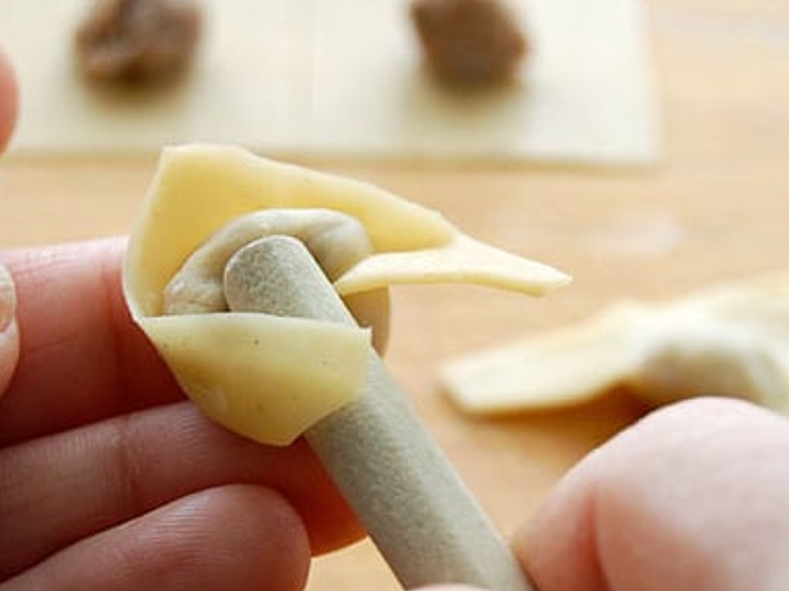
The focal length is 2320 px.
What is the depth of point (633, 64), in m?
0.350
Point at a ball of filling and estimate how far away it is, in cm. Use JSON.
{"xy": [466, 27], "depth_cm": 34.2}
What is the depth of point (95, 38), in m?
0.342
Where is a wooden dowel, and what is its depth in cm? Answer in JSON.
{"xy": [382, 441], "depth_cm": 20.2}
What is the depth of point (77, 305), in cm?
24.0
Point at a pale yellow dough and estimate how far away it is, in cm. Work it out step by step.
Location: (264, 346)
Edges: (128, 297), (561, 272)
Apparent size = √((561 − 128)² + (297 − 272)²) = 434 px
Physical size ≈ 4.0 cm
Depth = focal length × physical size / apparent size = 2320 × 4.0 / 434 = 21.4 cm
